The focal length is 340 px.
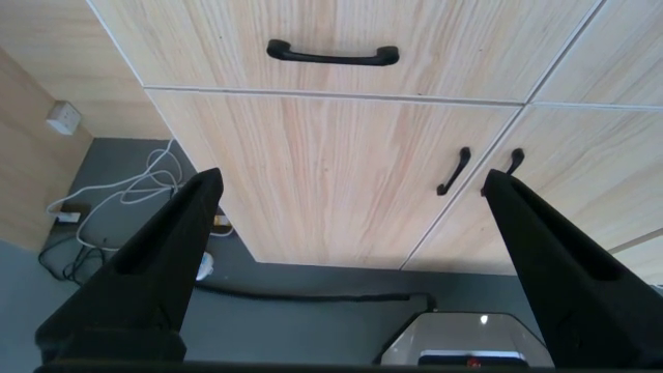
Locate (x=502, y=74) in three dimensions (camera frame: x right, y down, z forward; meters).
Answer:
(0.173, -0.117, 0.358)

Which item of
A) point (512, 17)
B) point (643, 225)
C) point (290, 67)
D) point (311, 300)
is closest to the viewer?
point (512, 17)

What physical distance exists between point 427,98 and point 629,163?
338mm

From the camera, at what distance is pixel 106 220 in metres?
1.107

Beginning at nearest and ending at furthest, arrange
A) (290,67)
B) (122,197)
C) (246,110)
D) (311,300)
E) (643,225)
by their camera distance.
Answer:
(290,67) < (246,110) < (643,225) < (311,300) < (122,197)

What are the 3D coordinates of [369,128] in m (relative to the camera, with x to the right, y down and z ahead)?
(0.045, -0.076, 0.446)

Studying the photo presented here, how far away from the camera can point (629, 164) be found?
502 millimetres

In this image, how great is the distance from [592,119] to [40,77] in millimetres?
1327

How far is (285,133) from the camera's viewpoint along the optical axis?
0.459 m

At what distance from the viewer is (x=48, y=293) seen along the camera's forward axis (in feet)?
3.308

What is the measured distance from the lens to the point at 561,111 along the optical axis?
40.4 cm

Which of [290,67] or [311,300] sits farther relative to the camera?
[311,300]

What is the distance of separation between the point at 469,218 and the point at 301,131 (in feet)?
1.333

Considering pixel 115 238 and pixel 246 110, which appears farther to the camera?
pixel 115 238

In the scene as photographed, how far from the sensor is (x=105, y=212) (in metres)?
1.117

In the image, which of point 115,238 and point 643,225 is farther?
point 115,238

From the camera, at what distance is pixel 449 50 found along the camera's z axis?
332 mm

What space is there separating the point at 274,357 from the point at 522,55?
3.046 ft

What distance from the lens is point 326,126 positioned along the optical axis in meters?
0.445

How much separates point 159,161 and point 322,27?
1.067m

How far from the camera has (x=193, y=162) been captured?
53.0cm

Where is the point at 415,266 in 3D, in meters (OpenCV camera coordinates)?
(0.237, 0.229, 1.006)

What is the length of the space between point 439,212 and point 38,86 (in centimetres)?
120.4
